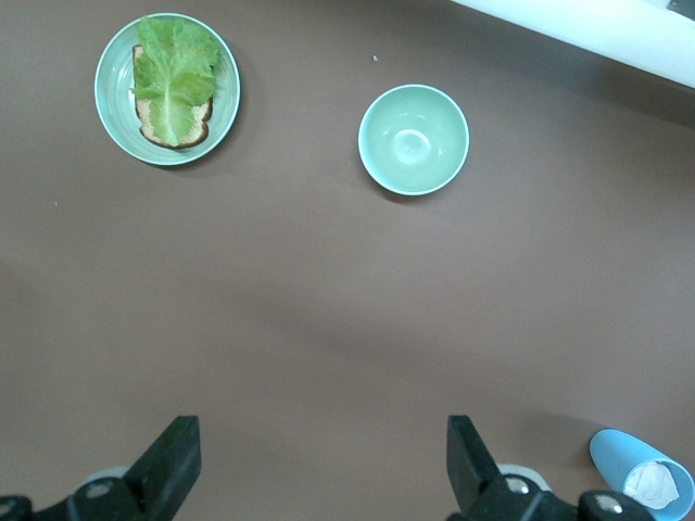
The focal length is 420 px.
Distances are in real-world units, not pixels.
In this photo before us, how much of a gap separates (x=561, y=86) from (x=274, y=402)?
0.580 m

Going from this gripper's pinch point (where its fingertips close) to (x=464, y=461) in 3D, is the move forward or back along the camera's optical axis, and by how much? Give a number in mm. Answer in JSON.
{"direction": "back", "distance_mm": 41}

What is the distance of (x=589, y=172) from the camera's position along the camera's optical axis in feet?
1.812

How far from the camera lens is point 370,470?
0.595 meters

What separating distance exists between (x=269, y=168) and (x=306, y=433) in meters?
0.377

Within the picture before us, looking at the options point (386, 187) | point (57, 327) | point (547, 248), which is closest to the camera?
point (386, 187)

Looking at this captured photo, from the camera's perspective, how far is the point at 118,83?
575mm

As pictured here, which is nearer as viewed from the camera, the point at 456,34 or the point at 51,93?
the point at 456,34

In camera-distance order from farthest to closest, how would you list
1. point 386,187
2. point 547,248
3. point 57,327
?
1. point 57,327
2. point 547,248
3. point 386,187

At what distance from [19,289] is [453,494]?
27.40 inches

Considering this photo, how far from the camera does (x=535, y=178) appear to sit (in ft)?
1.828

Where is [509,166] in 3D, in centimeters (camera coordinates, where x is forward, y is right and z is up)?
(55.8, 21.2, 13.1)

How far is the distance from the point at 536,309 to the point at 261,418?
1.357 ft

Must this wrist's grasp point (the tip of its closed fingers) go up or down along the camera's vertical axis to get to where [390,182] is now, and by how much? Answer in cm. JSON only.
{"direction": "up", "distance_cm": 16.8}

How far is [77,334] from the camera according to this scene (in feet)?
2.007

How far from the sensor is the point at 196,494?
614mm

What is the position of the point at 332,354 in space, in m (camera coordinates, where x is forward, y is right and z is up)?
(0.589, -0.025, -0.125)

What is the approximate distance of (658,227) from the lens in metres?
0.551

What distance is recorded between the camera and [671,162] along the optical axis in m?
0.545

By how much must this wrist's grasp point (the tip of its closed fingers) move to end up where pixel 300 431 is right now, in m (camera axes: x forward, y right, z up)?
(0.434, -0.062, -0.175)

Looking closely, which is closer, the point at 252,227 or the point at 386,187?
the point at 386,187

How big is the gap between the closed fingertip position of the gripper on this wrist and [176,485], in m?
0.056

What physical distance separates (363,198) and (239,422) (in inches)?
14.38

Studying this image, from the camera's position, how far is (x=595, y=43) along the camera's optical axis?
0.530 meters

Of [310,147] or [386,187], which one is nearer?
[386,187]

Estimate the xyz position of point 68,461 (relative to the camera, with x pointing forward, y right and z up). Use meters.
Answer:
(0.624, -0.422, -0.294)

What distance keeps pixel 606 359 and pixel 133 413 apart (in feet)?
2.211
